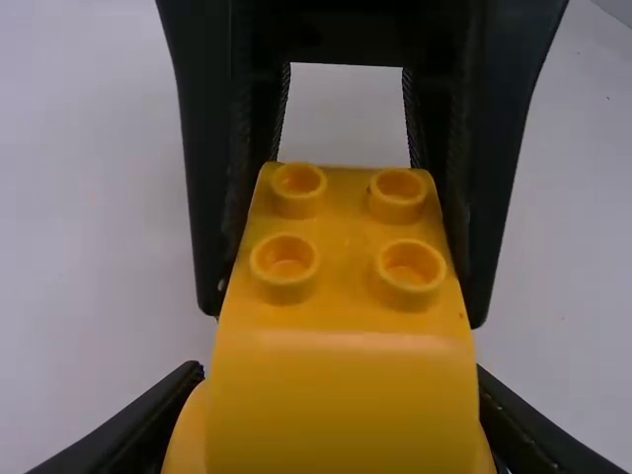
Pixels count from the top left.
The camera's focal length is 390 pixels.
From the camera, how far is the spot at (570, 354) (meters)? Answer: That's 0.113 meters.
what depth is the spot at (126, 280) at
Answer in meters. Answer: Around 0.124 meters.
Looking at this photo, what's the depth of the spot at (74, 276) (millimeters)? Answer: Depth: 124 millimeters.
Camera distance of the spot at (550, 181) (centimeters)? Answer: It's about 16.8 centimeters away.
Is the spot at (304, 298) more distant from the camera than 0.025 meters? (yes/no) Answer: yes
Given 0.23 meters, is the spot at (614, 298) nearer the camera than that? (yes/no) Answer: yes
